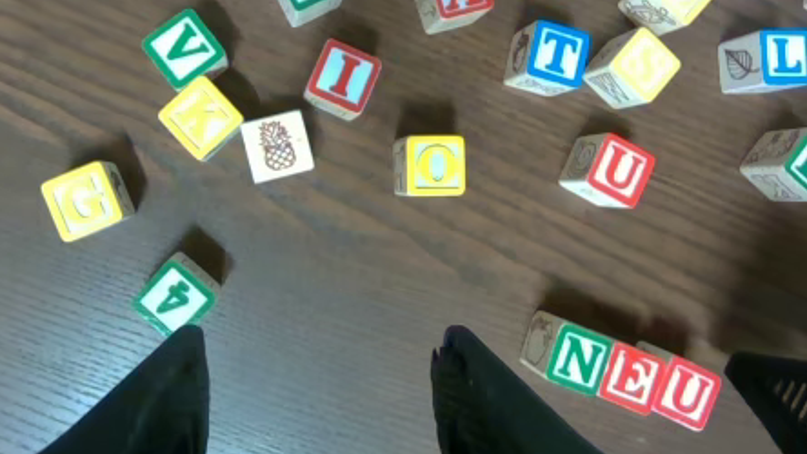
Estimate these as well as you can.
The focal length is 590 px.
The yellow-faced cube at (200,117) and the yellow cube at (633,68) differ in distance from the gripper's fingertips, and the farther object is the yellow cube.
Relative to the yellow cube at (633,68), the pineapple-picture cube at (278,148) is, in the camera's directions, 18.3 cm left, 4.2 cm down and 2.1 cm back.
